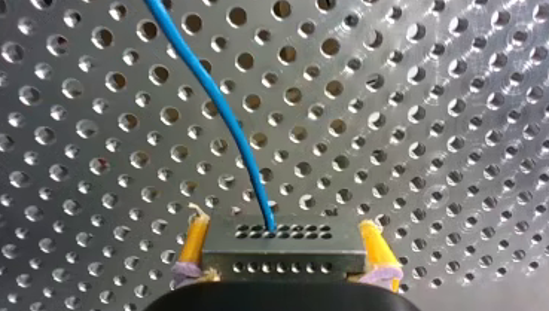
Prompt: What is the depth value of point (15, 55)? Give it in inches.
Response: 8.1 inches.

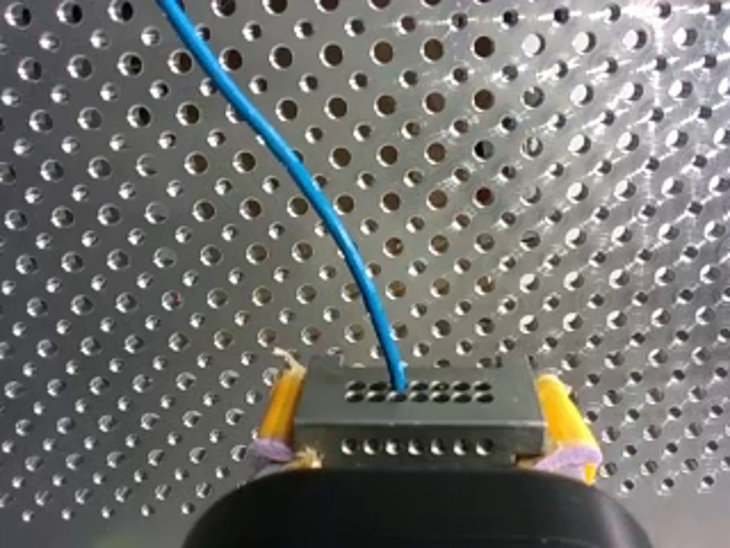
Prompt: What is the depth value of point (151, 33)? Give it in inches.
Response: 11.1 inches.

